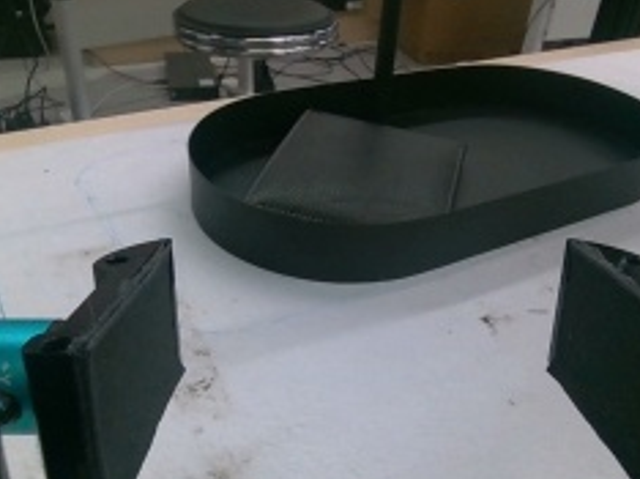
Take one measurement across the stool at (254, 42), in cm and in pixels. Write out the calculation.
Physical size: about 28.5 cm
Edges: (181, 42), (332, 42)
Apparent size = 332 - 181 = 151 px
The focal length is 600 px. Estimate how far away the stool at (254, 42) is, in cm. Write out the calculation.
Distance = focal length * physical size / apparent size = 600 * 28.5 / 151 = 113.2 cm
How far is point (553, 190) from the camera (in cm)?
28.4
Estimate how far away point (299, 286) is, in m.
0.258
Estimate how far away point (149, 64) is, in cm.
236.2
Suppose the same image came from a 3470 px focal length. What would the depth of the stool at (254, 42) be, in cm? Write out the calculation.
Distance = focal length * physical size / apparent size = 3470 * 28.5 / 151 = 654.9 cm
